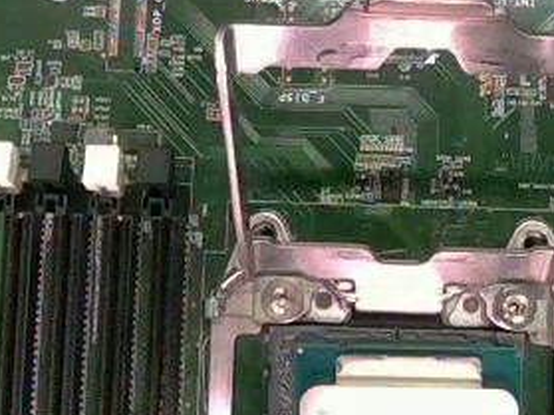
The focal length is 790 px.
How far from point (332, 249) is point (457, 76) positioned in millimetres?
45

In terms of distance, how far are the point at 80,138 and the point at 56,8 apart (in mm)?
28

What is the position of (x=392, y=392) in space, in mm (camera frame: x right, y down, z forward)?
(22, 36, 155)

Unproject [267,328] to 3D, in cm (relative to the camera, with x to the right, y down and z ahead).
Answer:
(-0.2, 2.4, 16.4)

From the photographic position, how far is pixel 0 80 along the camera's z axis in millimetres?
172

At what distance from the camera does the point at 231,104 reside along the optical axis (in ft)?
0.539

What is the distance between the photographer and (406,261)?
162 millimetres

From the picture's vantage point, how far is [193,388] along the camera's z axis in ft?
0.545

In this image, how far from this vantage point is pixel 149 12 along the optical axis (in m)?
0.169

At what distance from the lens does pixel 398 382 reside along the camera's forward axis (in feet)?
0.511

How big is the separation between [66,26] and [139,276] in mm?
56

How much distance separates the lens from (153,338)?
16.6cm

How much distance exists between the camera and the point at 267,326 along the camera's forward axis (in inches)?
6.45

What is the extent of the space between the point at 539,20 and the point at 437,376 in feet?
0.251
